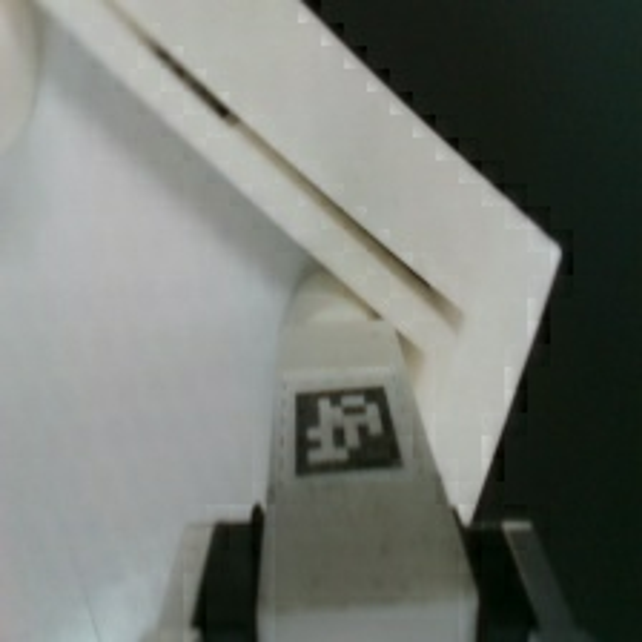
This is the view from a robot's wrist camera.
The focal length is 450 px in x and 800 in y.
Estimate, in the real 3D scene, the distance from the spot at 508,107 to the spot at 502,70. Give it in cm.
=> 0.7 centimeters
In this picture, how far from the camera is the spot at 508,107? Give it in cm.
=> 14.5 centimeters
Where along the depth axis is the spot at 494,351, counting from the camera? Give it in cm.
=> 13.0 centimeters
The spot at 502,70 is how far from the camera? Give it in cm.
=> 14.4 centimeters
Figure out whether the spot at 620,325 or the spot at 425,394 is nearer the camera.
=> The spot at 425,394
